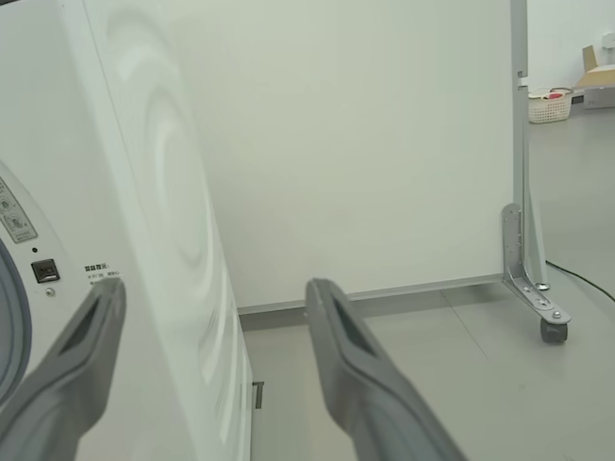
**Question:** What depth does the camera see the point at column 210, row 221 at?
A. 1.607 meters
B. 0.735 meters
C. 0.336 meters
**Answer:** B

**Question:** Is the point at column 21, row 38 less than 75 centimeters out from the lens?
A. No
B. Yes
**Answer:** B

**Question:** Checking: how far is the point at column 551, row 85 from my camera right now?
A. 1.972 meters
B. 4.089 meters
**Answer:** B

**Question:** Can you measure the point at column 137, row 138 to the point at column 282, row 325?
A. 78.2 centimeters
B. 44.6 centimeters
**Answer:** A

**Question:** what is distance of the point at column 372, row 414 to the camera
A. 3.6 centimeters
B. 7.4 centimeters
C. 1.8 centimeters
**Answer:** B

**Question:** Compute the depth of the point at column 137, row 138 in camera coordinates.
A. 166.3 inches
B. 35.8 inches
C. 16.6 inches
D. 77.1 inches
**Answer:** C

